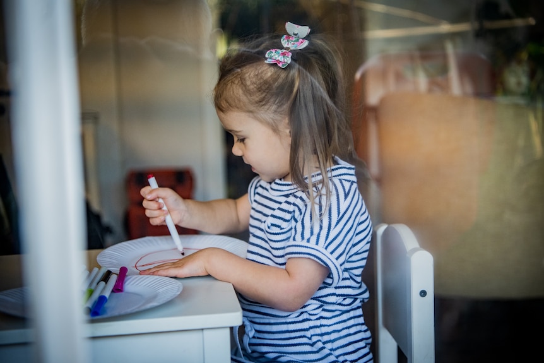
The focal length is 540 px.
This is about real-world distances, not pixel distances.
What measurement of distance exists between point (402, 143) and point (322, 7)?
0.60 m

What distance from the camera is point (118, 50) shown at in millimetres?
1745

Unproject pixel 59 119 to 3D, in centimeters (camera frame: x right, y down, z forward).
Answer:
(-15, -4, 37)

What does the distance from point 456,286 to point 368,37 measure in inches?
54.8

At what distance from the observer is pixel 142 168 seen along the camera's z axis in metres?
1.73

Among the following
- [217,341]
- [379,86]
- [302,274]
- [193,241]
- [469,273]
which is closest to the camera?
[217,341]

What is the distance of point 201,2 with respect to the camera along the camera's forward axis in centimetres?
115

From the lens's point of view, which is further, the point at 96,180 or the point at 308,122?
the point at 96,180

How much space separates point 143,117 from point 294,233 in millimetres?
1134

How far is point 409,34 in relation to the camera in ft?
7.36

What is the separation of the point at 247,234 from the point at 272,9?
0.57 meters

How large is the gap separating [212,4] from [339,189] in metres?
0.69

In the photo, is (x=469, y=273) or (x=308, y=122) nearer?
(x=308, y=122)

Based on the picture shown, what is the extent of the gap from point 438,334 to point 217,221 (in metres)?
0.50

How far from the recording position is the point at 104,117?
1.42 m

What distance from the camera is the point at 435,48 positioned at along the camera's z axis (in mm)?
2172

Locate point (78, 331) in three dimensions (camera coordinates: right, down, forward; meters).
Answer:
(-0.14, 0.11, 0.40)

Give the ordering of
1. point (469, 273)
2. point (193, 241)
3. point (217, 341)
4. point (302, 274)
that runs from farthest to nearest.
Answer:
1. point (469, 273)
2. point (193, 241)
3. point (302, 274)
4. point (217, 341)

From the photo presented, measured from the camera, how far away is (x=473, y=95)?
180 centimetres

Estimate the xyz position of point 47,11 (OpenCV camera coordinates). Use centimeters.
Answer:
(-15, -11, 36)

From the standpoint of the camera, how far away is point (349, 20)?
6.61 feet

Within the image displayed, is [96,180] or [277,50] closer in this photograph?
[277,50]

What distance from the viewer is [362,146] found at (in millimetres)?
1140
